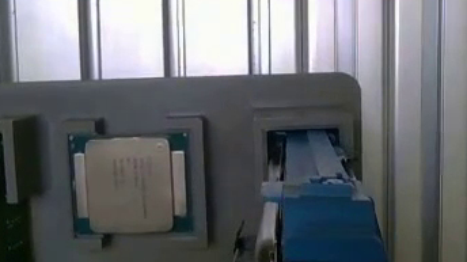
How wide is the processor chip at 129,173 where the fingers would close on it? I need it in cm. 3.7 centimetres or so.
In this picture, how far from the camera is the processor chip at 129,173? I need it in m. Depth: 0.230 metres.
